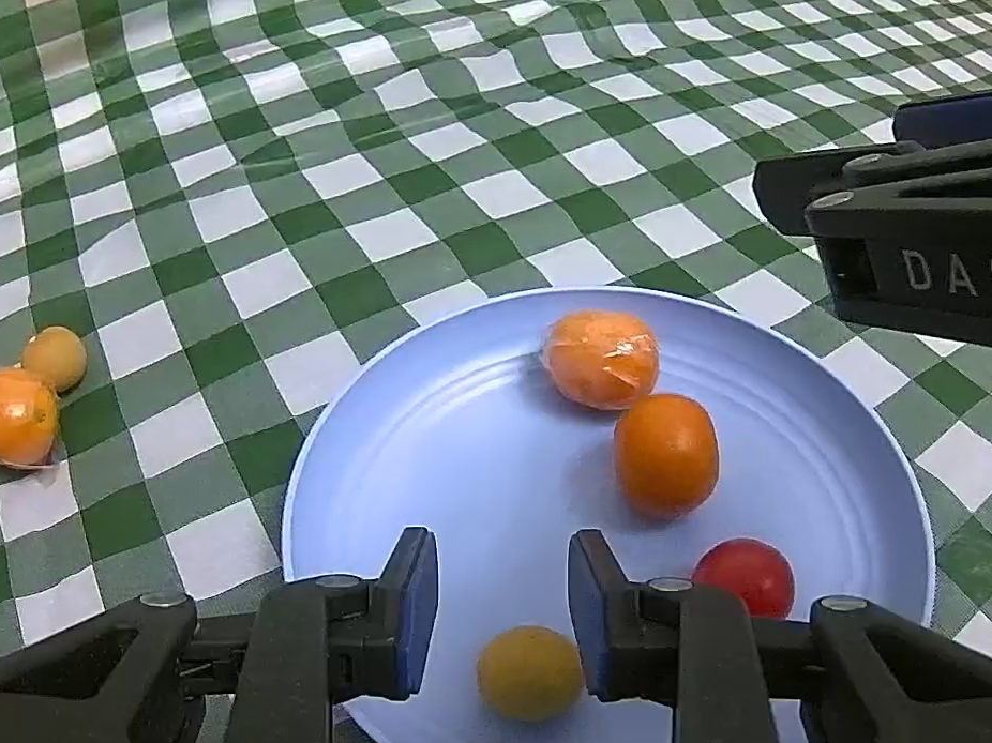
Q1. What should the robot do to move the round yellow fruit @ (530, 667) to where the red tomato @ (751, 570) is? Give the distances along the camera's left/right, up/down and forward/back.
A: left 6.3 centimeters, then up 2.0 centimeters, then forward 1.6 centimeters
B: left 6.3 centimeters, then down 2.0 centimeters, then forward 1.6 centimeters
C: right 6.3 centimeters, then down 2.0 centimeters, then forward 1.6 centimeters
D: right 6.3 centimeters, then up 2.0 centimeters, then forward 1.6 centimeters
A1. D: right 6.3 centimeters, then up 2.0 centimeters, then forward 1.6 centimeters

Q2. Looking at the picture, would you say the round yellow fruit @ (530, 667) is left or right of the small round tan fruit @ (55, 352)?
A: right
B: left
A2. A: right

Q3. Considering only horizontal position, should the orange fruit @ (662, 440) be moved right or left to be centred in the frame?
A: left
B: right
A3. A: left

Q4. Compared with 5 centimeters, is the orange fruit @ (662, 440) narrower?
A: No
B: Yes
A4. B: Yes

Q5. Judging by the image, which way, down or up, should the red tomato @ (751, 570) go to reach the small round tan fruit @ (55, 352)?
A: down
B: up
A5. B: up

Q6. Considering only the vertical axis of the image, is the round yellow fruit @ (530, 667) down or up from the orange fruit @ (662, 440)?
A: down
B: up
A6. A: down

